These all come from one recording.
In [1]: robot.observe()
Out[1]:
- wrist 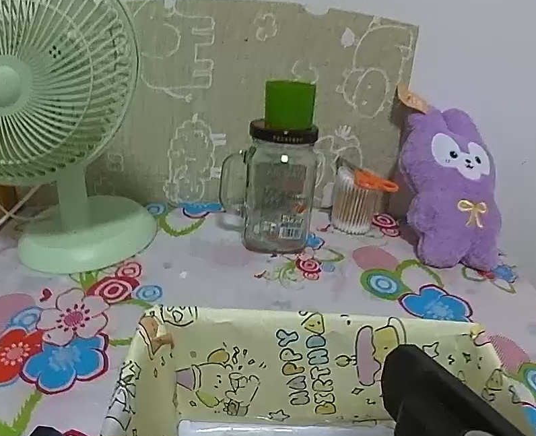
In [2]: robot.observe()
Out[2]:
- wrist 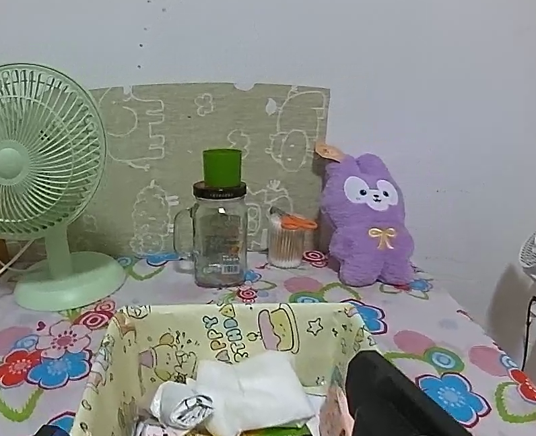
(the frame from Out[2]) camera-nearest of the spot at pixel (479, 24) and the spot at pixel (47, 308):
The spot at pixel (47, 308).
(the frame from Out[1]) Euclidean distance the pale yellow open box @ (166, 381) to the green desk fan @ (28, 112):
24.3 centimetres.
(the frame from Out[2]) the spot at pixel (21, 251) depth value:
61.7 centimetres.
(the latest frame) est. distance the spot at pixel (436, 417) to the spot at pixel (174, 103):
62.4 centimetres.
